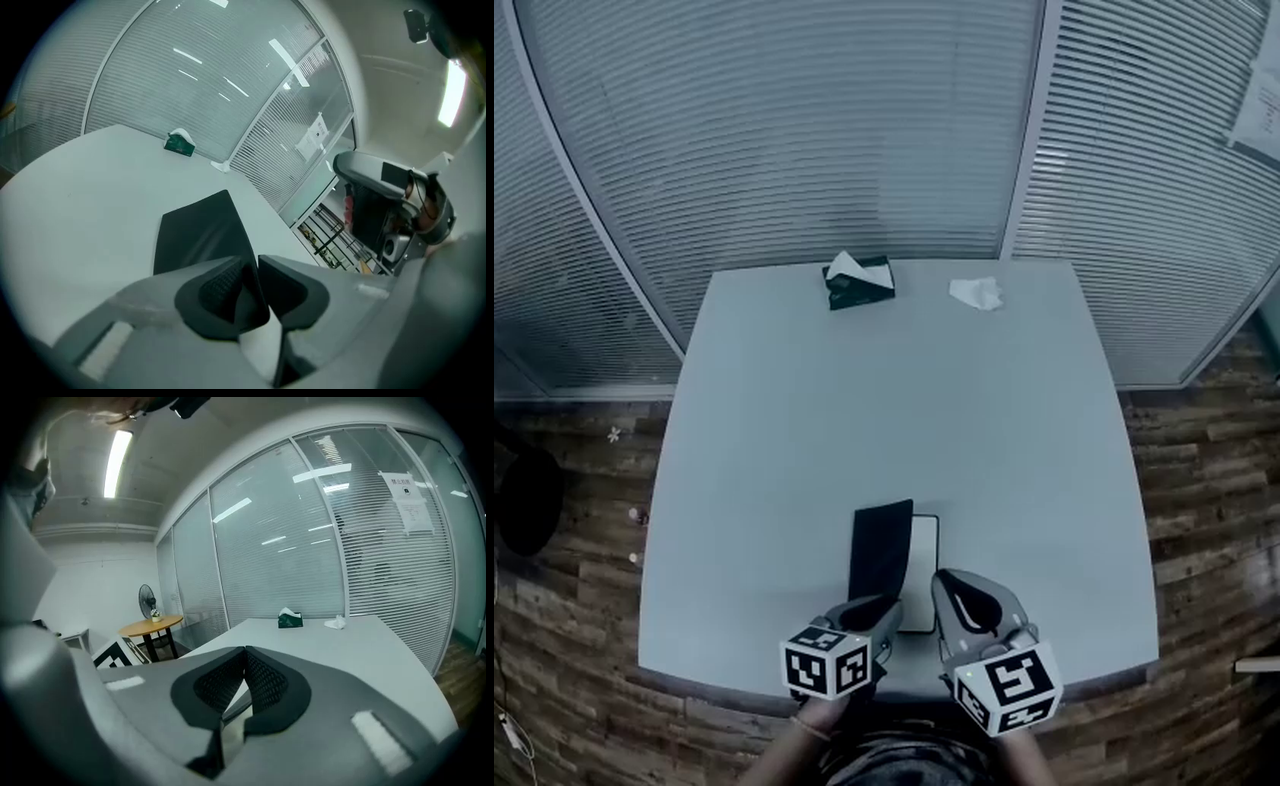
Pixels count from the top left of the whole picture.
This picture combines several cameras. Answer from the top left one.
Question: whether point 251,134 is farther from the viewer than point 297,138
Return a boolean.
Answer: False

Question: How far does point 261,171 lie from the point of view of this shot? In millimetres, please.
Answer: 1070 mm.

Question: Compare the depth of point 300,215 and point 235,164; which is closer to the camera?
Answer: Point 235,164.

Question: please estimate depth for point 297,107
In millimetres, please.
Answer: 793 mm.

Question: Estimate how far from the lens point 195,189 is. In millimetres, please.
Answer: 376 mm.

